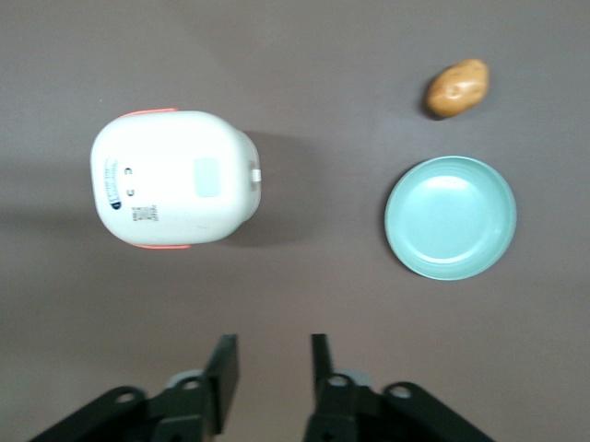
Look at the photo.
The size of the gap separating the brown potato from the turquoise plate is 6 cm.
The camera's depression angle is 81 degrees.
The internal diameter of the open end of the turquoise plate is 18 cm.
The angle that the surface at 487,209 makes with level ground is 13 degrees.
